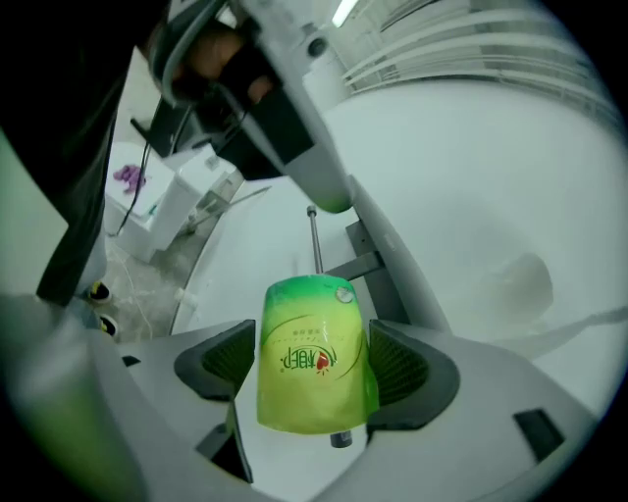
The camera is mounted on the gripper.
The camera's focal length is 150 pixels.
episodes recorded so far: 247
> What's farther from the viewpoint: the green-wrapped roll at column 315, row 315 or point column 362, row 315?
point column 362, row 315
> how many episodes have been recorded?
247 episodes have been recorded so far.
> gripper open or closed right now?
It's partly open, with the jaws closed in on an item between them.
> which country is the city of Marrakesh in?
Morocco
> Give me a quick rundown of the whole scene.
A gripper is holding a green and yellow wrapped item between two dark ribbed pads, over a white surface. Another handheld device with a hand on it is at the upper left, and there's a white box-like stand with something purple on it in the background. Someone's shoes are visible on the floor at the left.
